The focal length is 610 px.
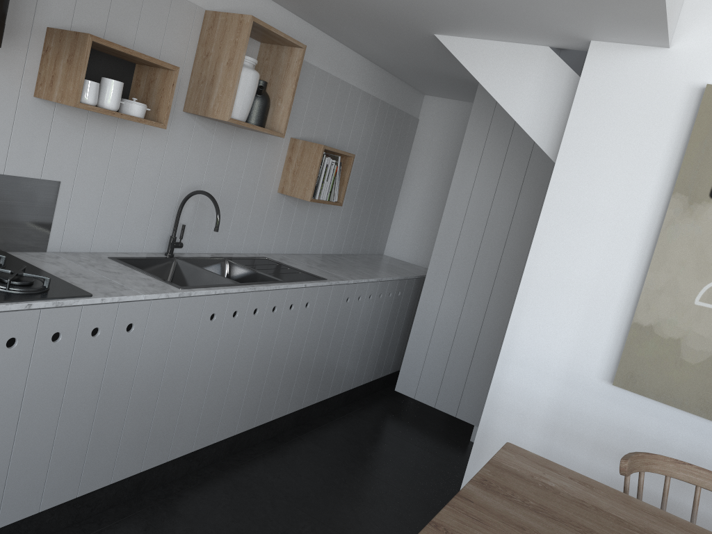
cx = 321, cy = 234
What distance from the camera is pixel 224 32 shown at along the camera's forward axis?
2827 millimetres

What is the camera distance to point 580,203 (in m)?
2.60

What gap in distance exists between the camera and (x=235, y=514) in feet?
8.48

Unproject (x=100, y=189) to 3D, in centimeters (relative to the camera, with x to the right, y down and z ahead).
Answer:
(-96, -19, 267)

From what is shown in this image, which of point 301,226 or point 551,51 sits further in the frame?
point 301,226

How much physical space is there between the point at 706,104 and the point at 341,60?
2.22 metres

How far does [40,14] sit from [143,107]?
0.48m

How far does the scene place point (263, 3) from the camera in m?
3.23

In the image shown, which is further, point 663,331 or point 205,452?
point 205,452

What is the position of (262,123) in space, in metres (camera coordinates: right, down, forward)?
(-0.30, -0.56, 3.13)

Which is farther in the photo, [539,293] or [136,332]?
[539,293]

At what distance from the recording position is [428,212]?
202 inches

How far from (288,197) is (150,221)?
1122 mm

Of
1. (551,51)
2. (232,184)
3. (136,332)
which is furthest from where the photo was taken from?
(232,184)

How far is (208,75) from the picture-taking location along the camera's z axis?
2868 mm

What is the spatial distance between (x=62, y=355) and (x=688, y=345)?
2271mm

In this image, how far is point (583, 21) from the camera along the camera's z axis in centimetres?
239

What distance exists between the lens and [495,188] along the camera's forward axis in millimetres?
3995

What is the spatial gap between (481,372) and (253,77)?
2.40m

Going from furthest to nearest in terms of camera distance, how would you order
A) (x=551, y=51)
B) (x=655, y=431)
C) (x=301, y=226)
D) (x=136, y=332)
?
(x=301, y=226) → (x=551, y=51) → (x=655, y=431) → (x=136, y=332)

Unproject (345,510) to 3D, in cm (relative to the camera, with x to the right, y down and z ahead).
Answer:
(12, 127, 283)

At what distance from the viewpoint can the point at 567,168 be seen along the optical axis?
2.63 m

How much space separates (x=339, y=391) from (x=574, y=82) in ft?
7.53
